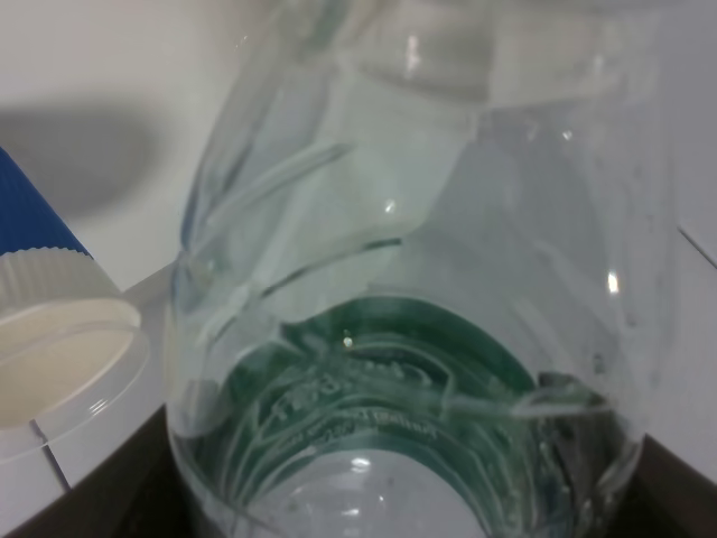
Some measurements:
The estimated depth of pixel 40,479 from the camera is 15 inches.
The estimated depth of pixel 20,35 from the camera is 8 inches.
The camera depth at pixel 696,325 is 16 inches.
Of pixel 49,29 and pixel 18,500, the one with the larger depth is pixel 18,500.
The distance of pixel 40,479 from pixel 49,29 is about 11 inches.
Between pixel 0,426 and pixel 22,485, the object deeper in the scene is pixel 22,485.
